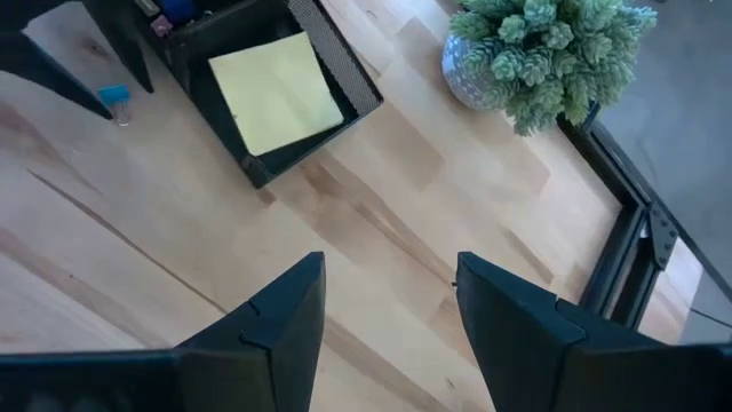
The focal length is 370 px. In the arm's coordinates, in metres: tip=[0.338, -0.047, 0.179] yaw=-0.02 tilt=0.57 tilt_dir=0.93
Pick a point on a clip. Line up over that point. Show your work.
Clip: at (114, 97)
Spot straight below the gripper: (289, 251)
Error right in the picture ≈ -0.121 m
Error up in the picture ≈ 0.103 m
Picture right, in the arm's axes = (cos(yaw), sin(yaw)) = (cos(-0.02), sin(-0.02)) = (1.000, -0.020)
Picture up, in the arm's axes = (-sin(yaw), cos(yaw)) = (0.020, 1.000)
Move = error right × picture right + error up × picture up = -0.121 × (1.000, -0.020) + 0.103 × (0.020, 1.000) = (-0.119, 0.105) m
New position = tip + move = (0.338, -0.047) + (-0.119, 0.105) = (0.219, 0.058) m
Length of the move = √((-0.119)² + 0.105²) = 0.159 m
Lined up already (within 0.02 m)? 0.159 ≥ 0.02, so no
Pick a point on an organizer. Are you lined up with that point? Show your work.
Organizer: at (342, 69)
Spot straight below the gripper: (289, 251)
Error right in the picture ≈ 0.037 m
Error up in the picture ≈ 0.148 m
Picture right, in the arm's axes = (cos(yaw), sin(yaw)) = (cos(-0.02), sin(-0.02)) = (1.000, -0.020)
Picture up, in the arm's axes = (-sin(yaw), cos(yaw)) = (0.020, 1.000)
Move = error right × picture right + error up × picture up = 0.037 × (1.000, -0.020) + 0.148 × (0.020, 1.000) = (0.040, 0.147) m
New position = tip + move = (0.338, -0.047) + (0.040, 0.147) = (0.378, 0.100) m
Length of the move = √(0.040² + 0.147²) = 0.152 m
Lined up (within 0.02 m)? 0.152 ≥ 0.02, so no
